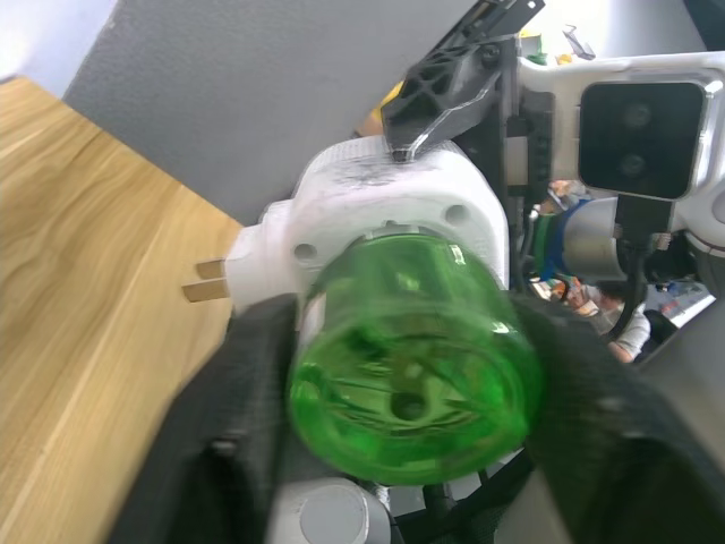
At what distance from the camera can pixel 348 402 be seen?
0.263 feet

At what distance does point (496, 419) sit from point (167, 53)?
76.3 centimetres

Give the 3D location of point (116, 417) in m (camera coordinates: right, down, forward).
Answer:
(-0.173, 0.104, 0.311)

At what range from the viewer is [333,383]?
3.07 inches

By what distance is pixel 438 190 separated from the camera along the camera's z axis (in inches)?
3.84

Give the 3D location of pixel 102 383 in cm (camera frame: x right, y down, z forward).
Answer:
(-18.7, 8.2, 32.0)

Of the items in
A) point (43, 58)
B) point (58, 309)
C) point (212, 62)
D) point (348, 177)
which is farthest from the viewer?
point (212, 62)

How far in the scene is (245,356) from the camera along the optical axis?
0.069 m

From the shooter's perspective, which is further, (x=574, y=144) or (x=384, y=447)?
(x=574, y=144)

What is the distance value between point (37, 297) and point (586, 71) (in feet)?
1.213

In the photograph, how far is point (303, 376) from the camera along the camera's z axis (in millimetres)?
76

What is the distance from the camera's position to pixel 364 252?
91 mm

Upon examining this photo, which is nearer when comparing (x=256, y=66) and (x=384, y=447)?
(x=384, y=447)

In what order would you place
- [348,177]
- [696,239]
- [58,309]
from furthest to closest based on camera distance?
[58,309] → [696,239] → [348,177]

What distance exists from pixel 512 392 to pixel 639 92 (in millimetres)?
127

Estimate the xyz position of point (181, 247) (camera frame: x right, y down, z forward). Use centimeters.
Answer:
(-19.8, -2.4, 49.1)

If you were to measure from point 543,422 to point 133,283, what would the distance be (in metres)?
0.405

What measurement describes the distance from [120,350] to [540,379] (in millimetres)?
354

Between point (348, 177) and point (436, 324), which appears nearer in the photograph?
point (436, 324)

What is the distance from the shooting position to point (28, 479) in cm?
25.3

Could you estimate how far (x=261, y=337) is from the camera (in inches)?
2.84

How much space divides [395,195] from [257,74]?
74.3 centimetres

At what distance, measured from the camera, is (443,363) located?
0.075 meters
